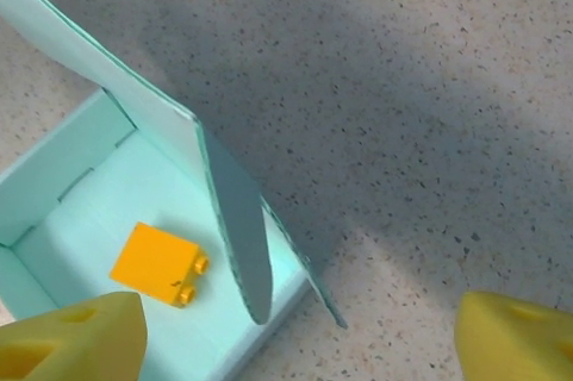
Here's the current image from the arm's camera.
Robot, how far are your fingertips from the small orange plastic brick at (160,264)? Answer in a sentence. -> From the fingertips, the distance to the small orange plastic brick at (160,264) comes to 0.159 meters.
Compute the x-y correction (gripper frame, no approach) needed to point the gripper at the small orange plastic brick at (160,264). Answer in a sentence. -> Aligning the claw with the small orange plastic brick at (160,264) in the gripper's frame takes 0.068 meters left and 0.087 meters down.
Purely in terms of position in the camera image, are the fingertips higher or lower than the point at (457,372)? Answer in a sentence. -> The fingertips are higher in the camera image.
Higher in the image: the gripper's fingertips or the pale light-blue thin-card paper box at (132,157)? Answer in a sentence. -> In the image, the pale light-blue thin-card paper box at (132,157) appears higher than the gripper's fingertips.
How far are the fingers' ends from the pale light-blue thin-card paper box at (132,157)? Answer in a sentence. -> The separation between the fingertips and the pale light-blue thin-card paper box measures 0.214 meters.
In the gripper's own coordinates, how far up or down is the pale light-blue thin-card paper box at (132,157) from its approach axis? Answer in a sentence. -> In the gripper's frame, the vertical correction needed to align with the pale light-blue thin-card paper box at (132,157) is 0.061 meters down.
